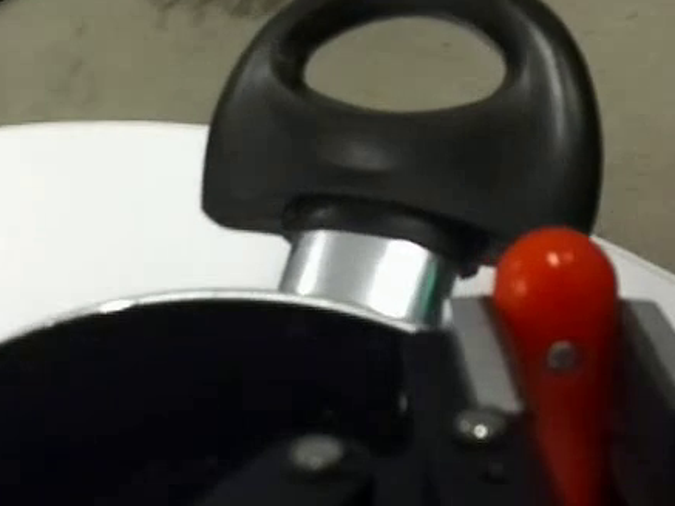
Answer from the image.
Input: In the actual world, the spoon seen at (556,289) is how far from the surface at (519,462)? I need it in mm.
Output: 43 millimeters
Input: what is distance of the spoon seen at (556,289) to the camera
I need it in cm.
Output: 15.9 centimeters
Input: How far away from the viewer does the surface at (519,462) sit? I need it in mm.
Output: 121 millimeters
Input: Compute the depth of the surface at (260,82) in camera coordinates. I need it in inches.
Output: 9.1 inches
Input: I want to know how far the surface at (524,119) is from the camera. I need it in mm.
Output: 215 millimeters
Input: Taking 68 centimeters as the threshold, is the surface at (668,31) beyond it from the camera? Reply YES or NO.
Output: YES
